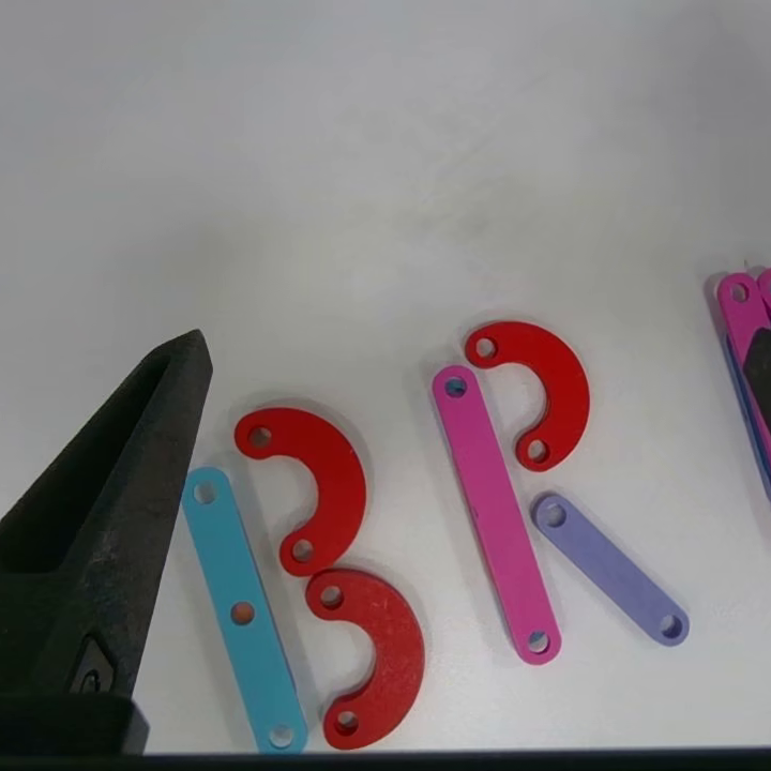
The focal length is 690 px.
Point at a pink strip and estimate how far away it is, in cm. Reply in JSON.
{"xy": [475, 453], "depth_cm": 29.5}
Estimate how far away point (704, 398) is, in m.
0.32
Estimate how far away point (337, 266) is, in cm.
30.9
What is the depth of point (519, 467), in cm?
30.7
